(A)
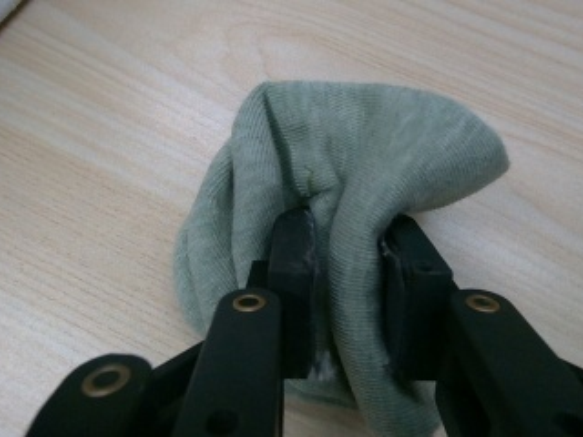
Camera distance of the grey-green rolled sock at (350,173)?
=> Around 9.7 cm.
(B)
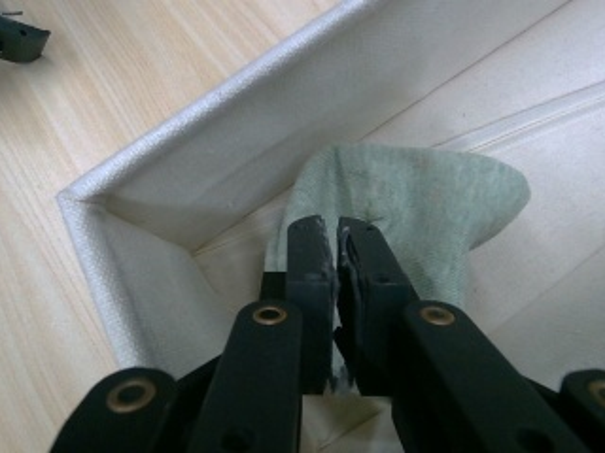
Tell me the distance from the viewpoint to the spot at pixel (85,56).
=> Around 20.6 cm.
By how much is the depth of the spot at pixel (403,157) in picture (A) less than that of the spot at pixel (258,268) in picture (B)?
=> 8.5 cm.
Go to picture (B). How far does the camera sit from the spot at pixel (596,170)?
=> Around 18.2 cm.
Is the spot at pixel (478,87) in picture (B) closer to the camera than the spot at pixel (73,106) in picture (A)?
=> No.
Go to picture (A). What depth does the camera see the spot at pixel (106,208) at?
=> Around 12.6 cm.
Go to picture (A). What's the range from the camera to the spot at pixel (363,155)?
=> Around 9.5 cm.
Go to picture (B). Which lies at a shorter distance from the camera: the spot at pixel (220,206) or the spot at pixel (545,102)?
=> The spot at pixel (220,206).
